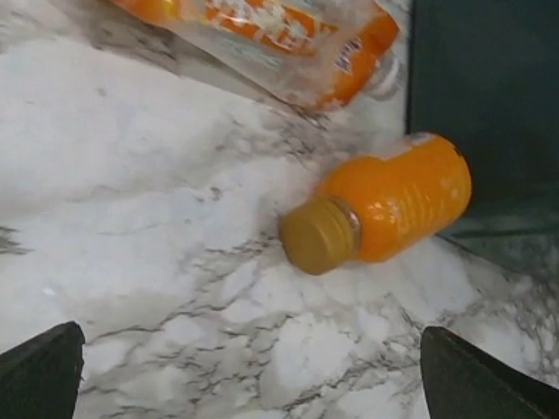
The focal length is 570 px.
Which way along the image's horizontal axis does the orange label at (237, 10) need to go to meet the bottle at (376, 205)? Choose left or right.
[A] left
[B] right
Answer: B
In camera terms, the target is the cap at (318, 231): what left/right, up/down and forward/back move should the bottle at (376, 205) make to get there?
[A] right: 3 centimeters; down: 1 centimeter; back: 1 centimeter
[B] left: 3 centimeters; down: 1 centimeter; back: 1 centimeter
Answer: B
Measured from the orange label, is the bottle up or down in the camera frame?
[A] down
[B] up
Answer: A
